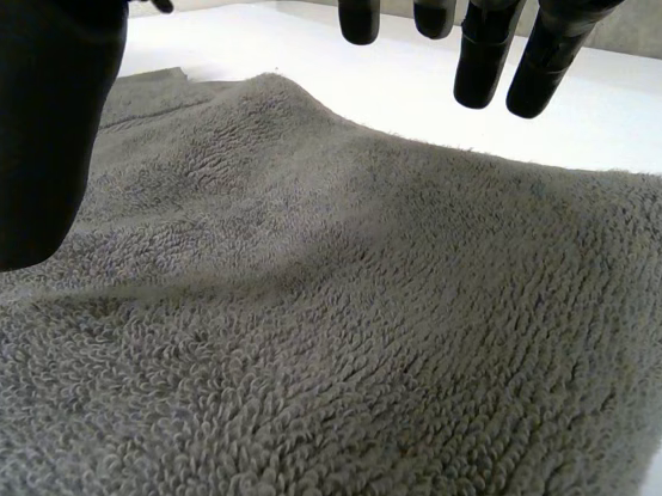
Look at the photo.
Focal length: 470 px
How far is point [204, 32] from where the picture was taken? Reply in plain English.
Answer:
Approximately 60.0 centimeters.
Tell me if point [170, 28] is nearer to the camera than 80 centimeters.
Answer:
Yes.
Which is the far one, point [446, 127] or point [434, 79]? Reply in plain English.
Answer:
Point [434, 79], I'd say.
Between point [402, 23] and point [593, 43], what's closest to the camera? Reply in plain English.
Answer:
It's point [593, 43].
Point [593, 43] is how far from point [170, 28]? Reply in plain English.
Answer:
About 53.7 centimeters apart.
